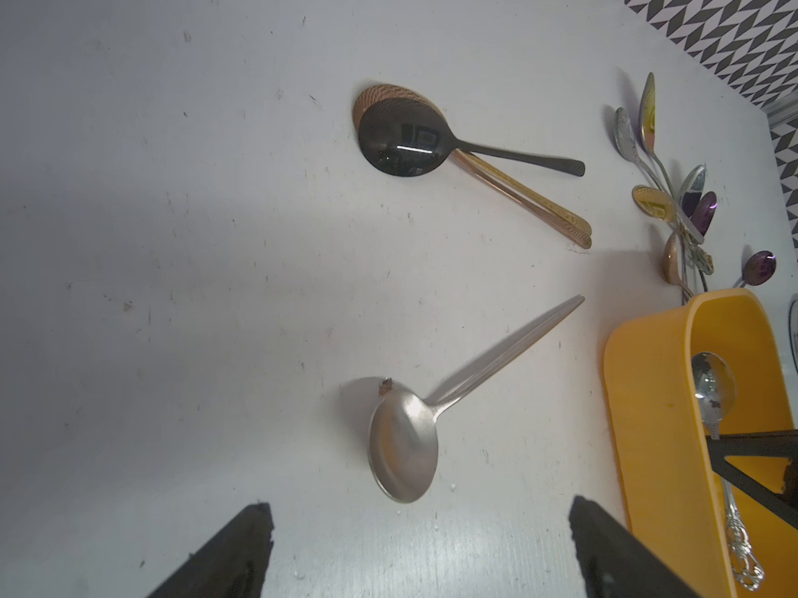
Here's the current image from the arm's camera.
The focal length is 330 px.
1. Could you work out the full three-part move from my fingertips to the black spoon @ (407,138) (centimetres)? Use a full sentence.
Relative to the jaws and in their own frame, the black spoon @ (407,138) is 0.5 centimetres right, 8.6 centimetres up and 17.0 centimetres forward.
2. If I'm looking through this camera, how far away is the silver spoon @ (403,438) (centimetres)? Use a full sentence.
The silver spoon @ (403,438) lies at roughly 17.9 centimetres from the camera.
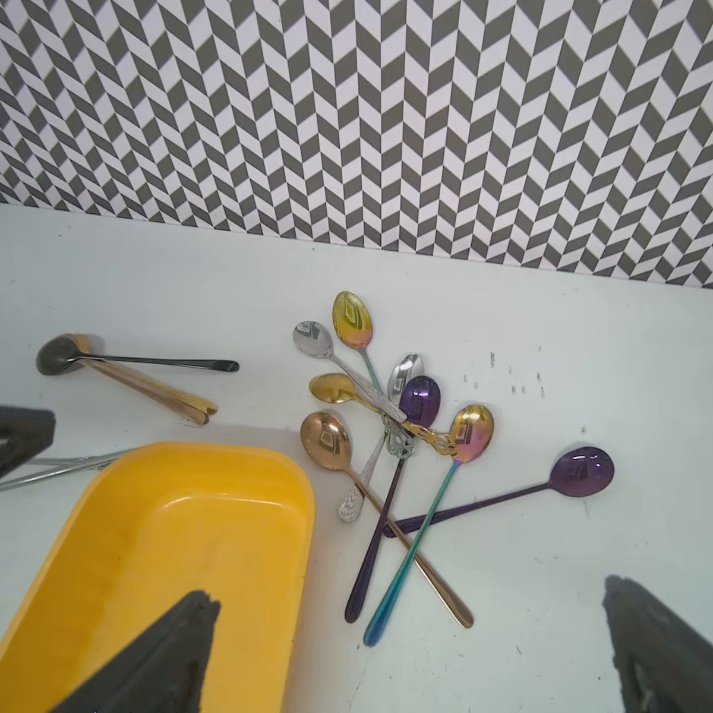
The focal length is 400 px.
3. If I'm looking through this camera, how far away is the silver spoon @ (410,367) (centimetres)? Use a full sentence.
The silver spoon @ (410,367) lies at roughly 43.2 centimetres from the camera.
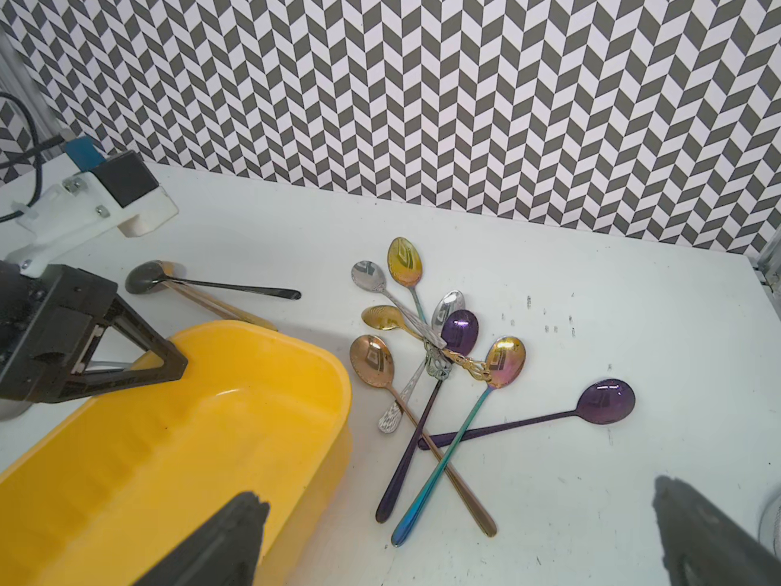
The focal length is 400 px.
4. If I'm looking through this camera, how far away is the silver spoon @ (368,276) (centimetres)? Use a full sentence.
The silver spoon @ (368,276) lies at roughly 49.2 centimetres from the camera.
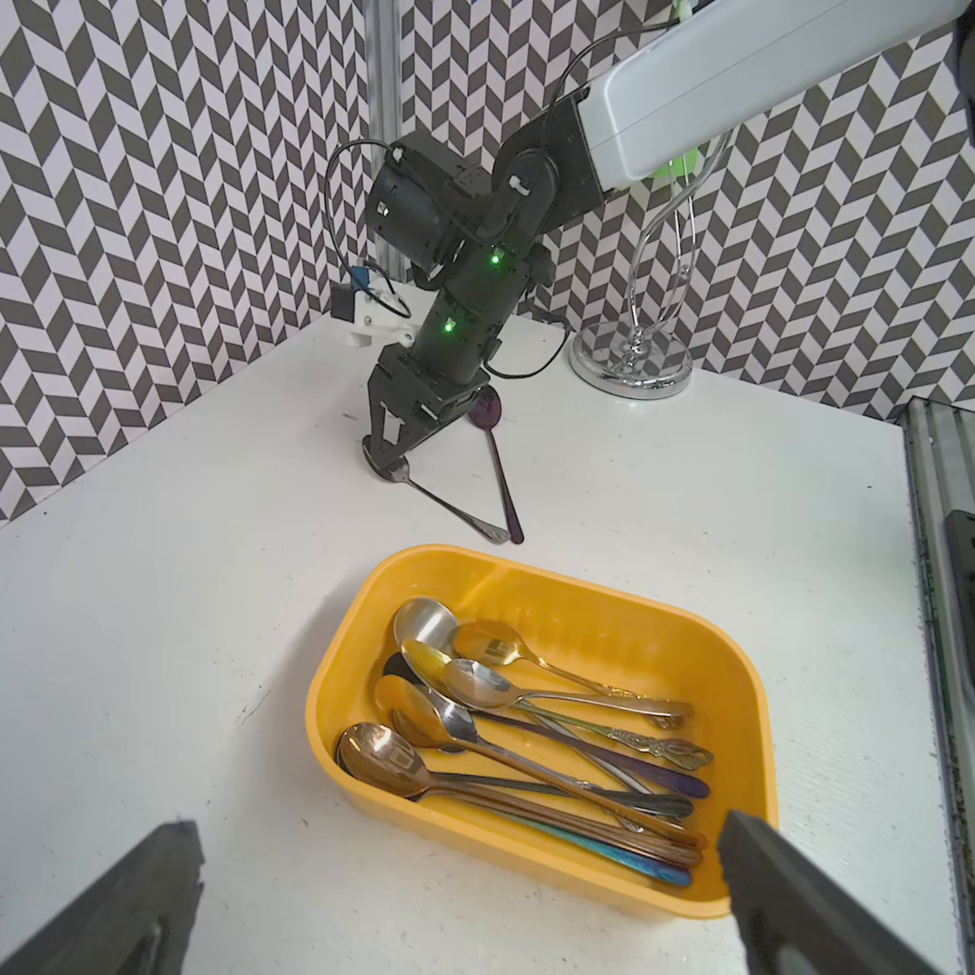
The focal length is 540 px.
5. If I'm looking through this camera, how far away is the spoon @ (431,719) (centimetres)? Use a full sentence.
The spoon @ (431,719) lies at roughly 33.3 centimetres from the camera.
